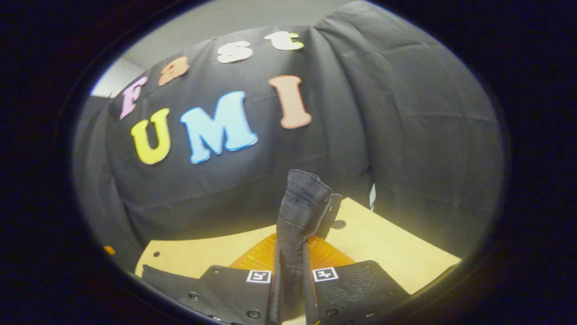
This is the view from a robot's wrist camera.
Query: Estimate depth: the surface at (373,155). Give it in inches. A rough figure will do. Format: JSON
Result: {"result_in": 29}
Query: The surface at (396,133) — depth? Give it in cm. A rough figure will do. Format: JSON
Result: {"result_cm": 55}
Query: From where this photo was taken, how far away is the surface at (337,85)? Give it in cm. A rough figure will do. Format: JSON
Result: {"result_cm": 75}
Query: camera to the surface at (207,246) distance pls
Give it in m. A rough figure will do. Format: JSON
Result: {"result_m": 0.48}
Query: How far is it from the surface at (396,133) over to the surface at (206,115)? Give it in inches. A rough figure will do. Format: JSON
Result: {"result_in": 38}
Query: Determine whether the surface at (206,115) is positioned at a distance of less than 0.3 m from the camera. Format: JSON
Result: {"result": false}
